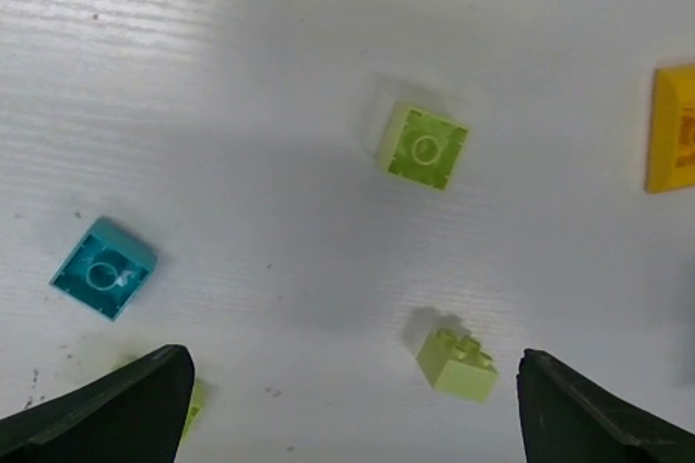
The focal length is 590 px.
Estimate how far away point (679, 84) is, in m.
0.282
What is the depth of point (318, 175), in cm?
28.0
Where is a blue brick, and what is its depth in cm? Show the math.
Pixel: (109, 266)
Endpoints: (83, 301), (130, 236)
Span in the image = sqrt((130 - 83)^2 + (301 - 236)^2) = 80 px
Physical span ≈ 3.6 cm
Distance from the camera = focal length * physical span / span in the image = 590 * 3.6 / 80 = 26.6 cm
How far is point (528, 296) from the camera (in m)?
0.332
